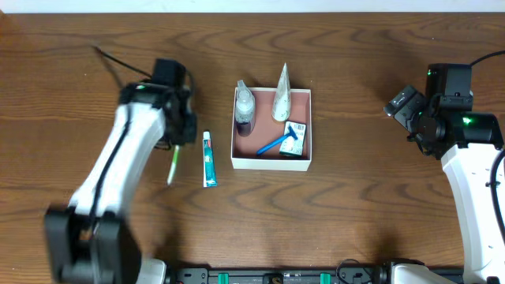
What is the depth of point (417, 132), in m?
0.639
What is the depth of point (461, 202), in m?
0.470
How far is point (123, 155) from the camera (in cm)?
48.2
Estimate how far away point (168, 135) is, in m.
0.688
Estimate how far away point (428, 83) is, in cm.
57.9
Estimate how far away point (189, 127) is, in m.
0.736
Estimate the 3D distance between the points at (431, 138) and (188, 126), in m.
0.446
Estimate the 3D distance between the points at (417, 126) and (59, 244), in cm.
56.9
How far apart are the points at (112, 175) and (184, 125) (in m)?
0.277
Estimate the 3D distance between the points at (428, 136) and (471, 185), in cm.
9.8
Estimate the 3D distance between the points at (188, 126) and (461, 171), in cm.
48.8
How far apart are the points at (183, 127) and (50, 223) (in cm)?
34.2
